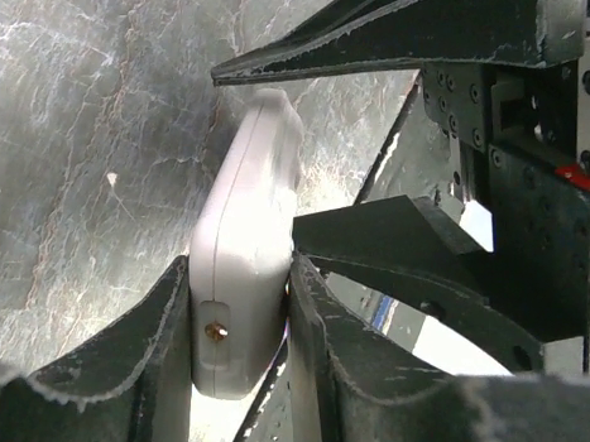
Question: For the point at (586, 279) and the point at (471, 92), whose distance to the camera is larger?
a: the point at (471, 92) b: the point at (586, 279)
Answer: a

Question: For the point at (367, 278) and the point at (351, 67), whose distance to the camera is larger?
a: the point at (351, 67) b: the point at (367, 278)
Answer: b

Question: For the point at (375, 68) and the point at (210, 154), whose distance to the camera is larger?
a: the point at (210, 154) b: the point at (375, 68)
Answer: a

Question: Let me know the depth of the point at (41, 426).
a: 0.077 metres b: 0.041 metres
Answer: b

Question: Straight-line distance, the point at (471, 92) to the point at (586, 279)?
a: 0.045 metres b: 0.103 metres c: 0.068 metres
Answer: c

